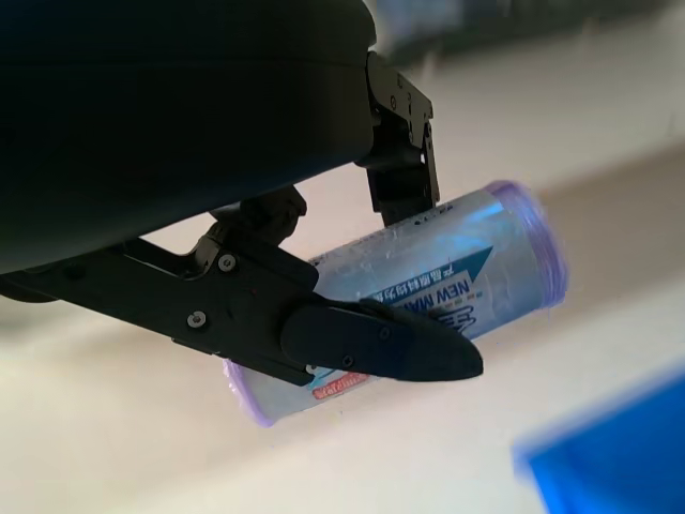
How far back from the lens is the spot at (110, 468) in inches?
around 12.9 inches
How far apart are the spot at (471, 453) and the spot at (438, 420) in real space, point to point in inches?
around 1.3 inches
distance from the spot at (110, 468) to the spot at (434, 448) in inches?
around 10.1 inches
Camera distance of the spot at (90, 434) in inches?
around 13.3 inches
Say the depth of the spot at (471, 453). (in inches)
around 12.7 inches
